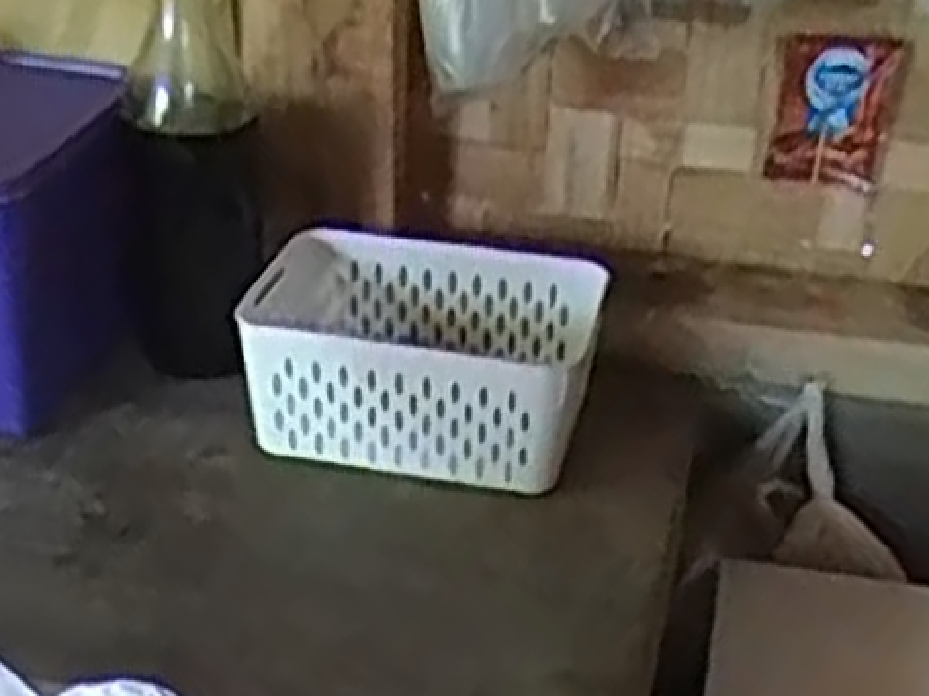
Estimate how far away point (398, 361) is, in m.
0.889
